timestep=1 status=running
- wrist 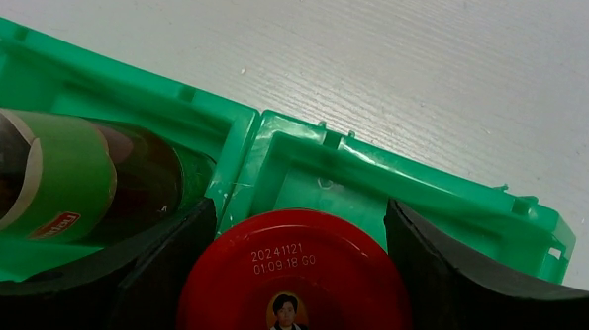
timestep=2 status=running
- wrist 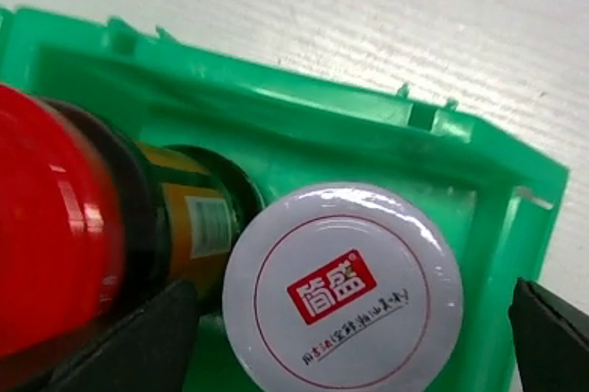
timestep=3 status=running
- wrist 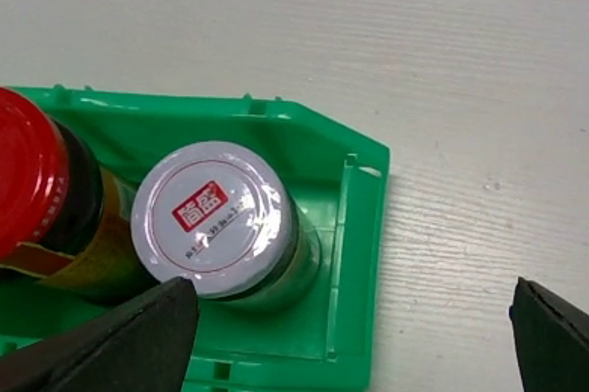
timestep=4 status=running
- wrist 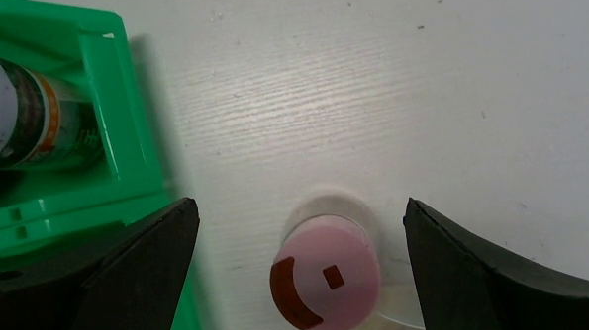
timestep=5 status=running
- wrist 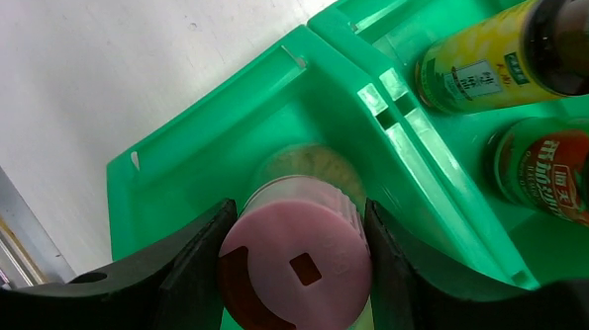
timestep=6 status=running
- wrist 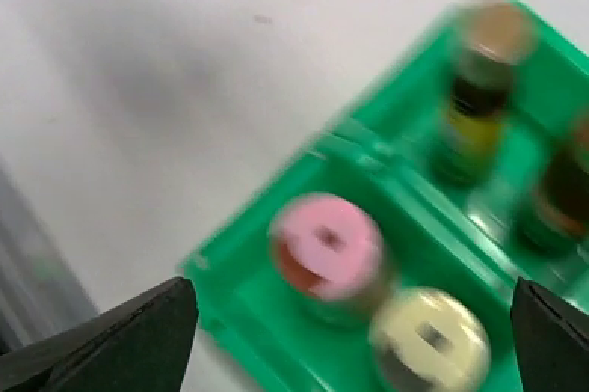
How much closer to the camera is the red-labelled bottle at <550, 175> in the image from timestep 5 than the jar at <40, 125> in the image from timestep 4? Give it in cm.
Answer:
3.4 centimetres
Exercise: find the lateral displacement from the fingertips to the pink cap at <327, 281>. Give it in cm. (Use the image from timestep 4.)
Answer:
1.1 centimetres right
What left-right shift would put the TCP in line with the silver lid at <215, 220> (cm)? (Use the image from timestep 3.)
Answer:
5.6 centimetres left
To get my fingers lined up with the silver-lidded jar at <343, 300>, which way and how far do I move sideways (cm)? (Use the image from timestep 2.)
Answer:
0.2 centimetres left
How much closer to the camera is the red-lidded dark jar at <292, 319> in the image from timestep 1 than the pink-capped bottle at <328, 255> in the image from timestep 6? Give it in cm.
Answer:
17.5 centimetres
